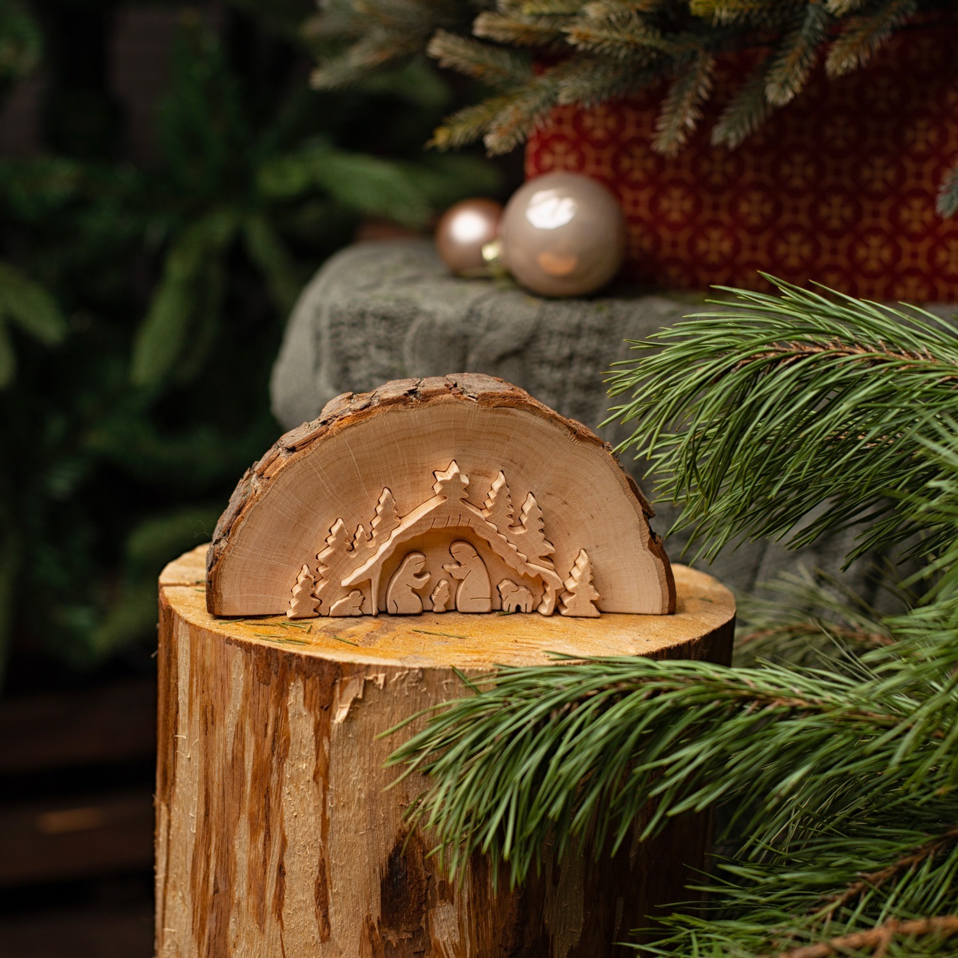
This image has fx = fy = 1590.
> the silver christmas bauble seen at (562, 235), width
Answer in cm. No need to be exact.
Probably around 7 centimetres.
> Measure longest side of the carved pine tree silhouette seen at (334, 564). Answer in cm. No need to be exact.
4 centimetres end to end.
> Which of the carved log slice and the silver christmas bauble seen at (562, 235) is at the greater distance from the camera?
That's the silver christmas bauble.
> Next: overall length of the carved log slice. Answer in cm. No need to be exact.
Maybe 17 centimetres.
